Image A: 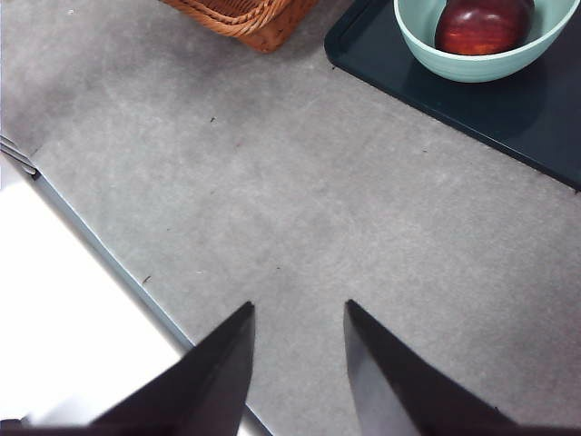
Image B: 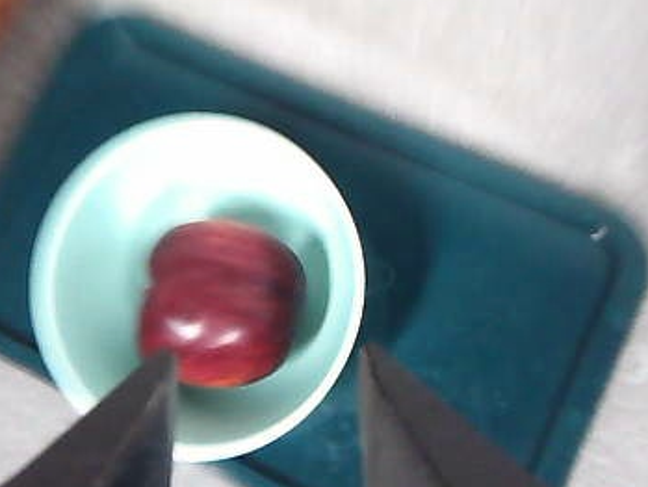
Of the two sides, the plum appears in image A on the right.
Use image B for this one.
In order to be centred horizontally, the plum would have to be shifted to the right.
